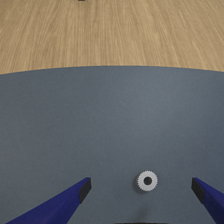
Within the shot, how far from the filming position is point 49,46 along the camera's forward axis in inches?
42.57

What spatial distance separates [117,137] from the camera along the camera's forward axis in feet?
0.657

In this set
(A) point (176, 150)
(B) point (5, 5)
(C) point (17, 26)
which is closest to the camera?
(A) point (176, 150)

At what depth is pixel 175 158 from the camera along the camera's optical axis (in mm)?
200

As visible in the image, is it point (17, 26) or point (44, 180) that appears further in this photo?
point (17, 26)

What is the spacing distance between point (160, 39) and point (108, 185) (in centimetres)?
136.5

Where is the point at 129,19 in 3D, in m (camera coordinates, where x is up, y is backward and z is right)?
(0.847, -1.295, 0.132)

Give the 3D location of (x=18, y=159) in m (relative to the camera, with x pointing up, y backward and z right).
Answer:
(-0.057, -0.174, -0.120)

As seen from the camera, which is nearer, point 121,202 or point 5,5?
point 121,202

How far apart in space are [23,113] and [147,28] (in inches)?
54.40

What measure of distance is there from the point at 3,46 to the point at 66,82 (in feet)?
4.135

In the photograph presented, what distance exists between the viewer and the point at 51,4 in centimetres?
124.7

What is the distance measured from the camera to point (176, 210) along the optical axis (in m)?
0.175

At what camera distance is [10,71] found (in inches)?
38.52

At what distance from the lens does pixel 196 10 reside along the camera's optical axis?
5.232ft

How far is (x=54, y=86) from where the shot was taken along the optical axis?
0.693 ft

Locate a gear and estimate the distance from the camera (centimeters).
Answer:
(150, 183), 17.8 centimeters

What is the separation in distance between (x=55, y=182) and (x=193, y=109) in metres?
0.223
